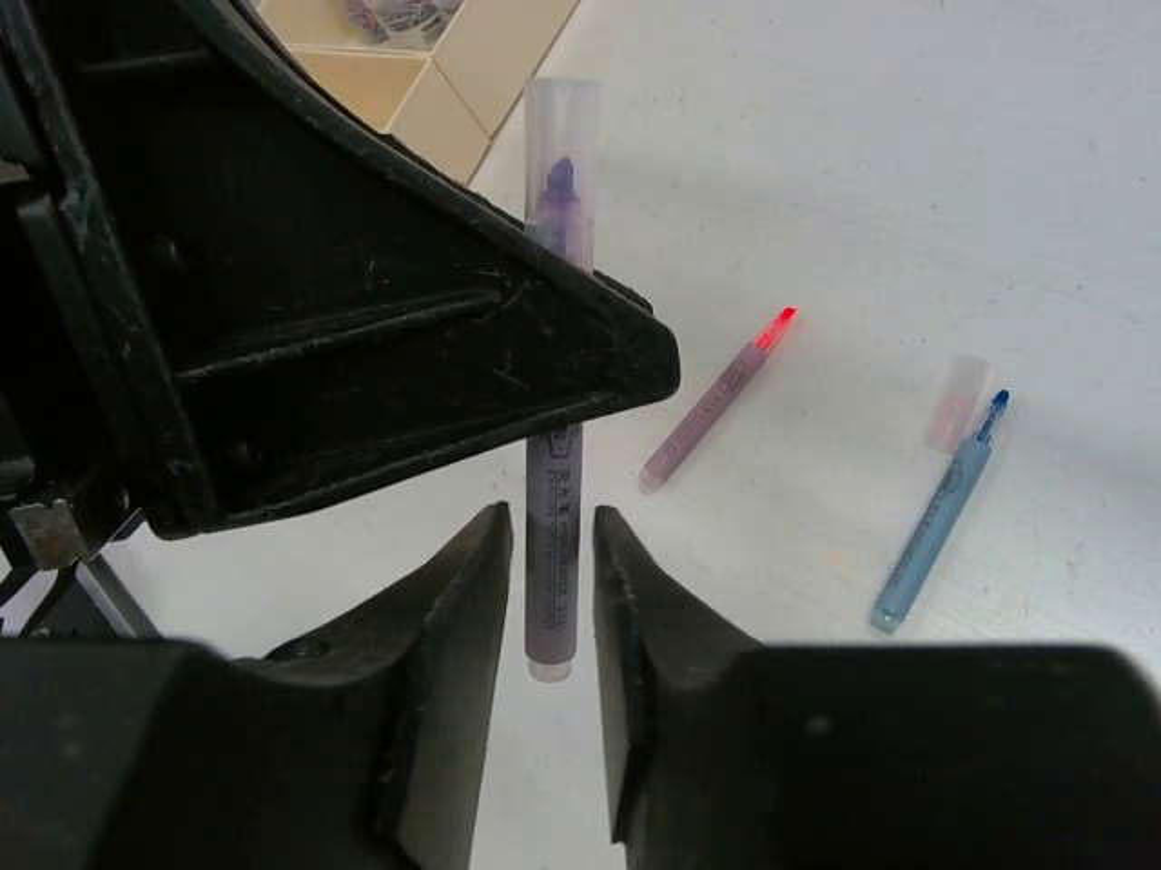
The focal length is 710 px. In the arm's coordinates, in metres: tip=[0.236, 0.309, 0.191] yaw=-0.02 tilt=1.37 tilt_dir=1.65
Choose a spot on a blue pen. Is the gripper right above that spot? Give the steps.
Blue pen: pixel (969, 461)
Going straight down, the gripper lands at: (551, 524)
Gap right in the picture ≈ 0.096 m
Gap up in the picture ≈ 0.065 m
Picture right, in the arm's axes = (cos(yaw), sin(yaw)) = (cos(-0.02), sin(-0.02)) = (1.000, -0.020)
Picture up, in the arm's axes = (-sin(yaw), cos(yaw)) = (0.020, 1.000)
Move = gap right * picture right + gap up * picture up = 0.096 * (1.000, -0.020) + 0.065 * (0.020, 1.000) = (0.097, 0.063) m
Goal = tip + move = (0.236, 0.309) + (0.097, 0.063) = (0.333, 0.372) m
Length of the move = sqrt(0.097^2 + 0.063^2) = 0.116 m
Lined up (within 0.02 m)? 0.116 >= 0.02, so no
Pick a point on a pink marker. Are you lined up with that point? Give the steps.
Pink marker: pixel (731, 381)
Going straight down, the gripper lands at: (551, 524)
Gap right in the picture ≈ 0.009 m
Gap up in the picture ≈ 0.120 m
Picture right, in the arm's axes = (cos(yaw), sin(yaw)) = (cos(-0.02), sin(-0.02)) = (1.000, -0.020)
Picture up, in the arm's axes = (-sin(yaw), cos(yaw)) = (0.020, 1.000)
Move = gap right * picture right + gap up * picture up = 0.009 * (1.000, -0.020) + 0.120 * (0.020, 1.000) = (0.011, 0.120) m
Goal = tip + move = (0.236, 0.309) + (0.011, 0.120) = (0.247, 0.429) m
Length of the move = sqrt(0.011^2 + 0.120^2) = 0.121 m
Lined up (within 0.02 m)? 0.121 >= 0.02, so no
